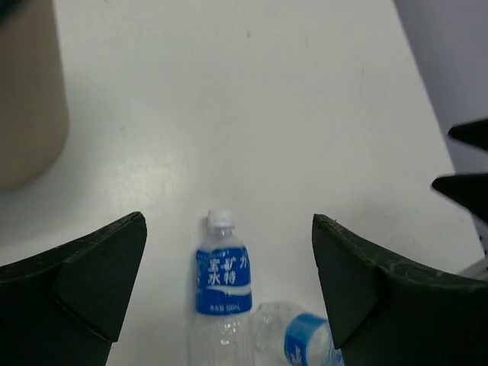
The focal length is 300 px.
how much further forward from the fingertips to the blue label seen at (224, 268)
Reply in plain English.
Moving straight along its axis, the tool tip reaches the level of the blue label seen at (224, 268) after 5.0 centimeters.
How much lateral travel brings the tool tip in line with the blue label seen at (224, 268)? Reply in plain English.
In the left-right direction, the blue label seen at (224, 268) is displaced from the claw by 0.9 centimeters to the left.
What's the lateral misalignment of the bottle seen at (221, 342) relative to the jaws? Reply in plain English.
Lining my fingers up with the bottle seen at (221, 342) takes a sideways move of 1.5 centimeters to the left.
